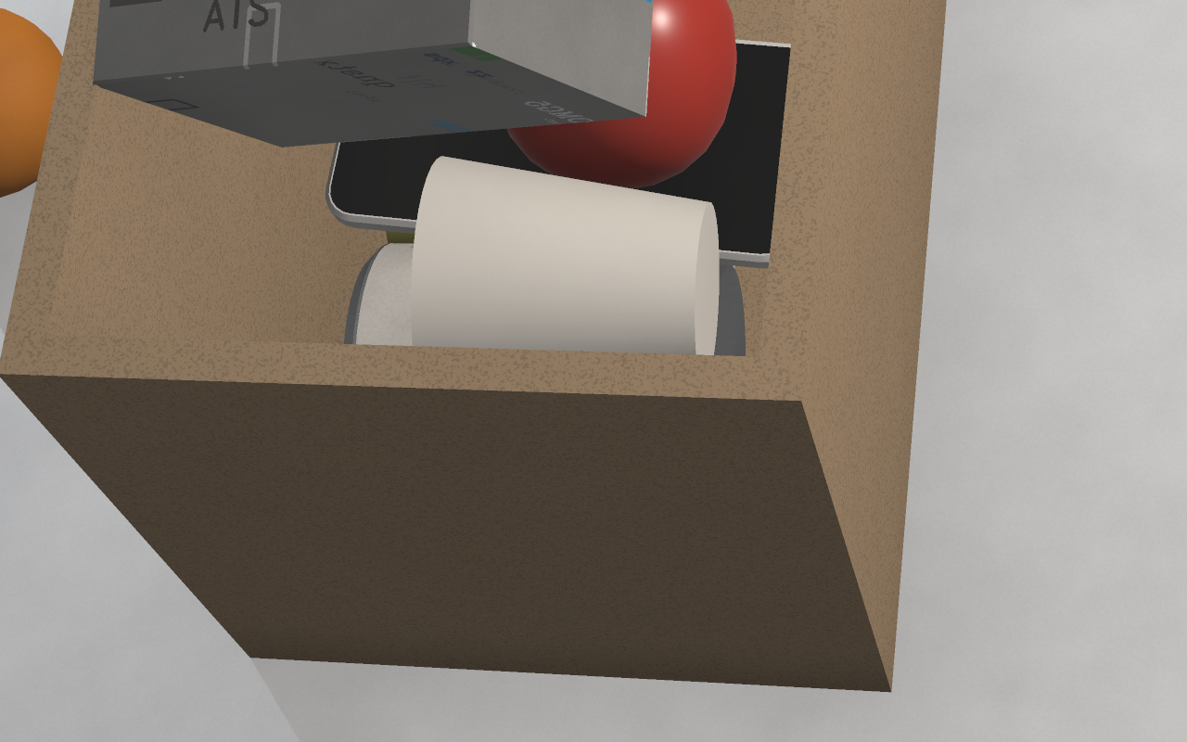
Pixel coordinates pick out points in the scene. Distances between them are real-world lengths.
How far is the point at <409, 327> to the point at <951, 57>? No need to be exact.

around 8 in

How far is the point at <465, 667> to the cup at pixel <560, 264>? No need to be exact.

around 6 in

How far is the point at <656, 30> to the point at <461, 56>? No need to be exact.

around 5 in

How far is the point at <1171, 487> to the point at <149, 557>? No need to be exact.

around 13 in

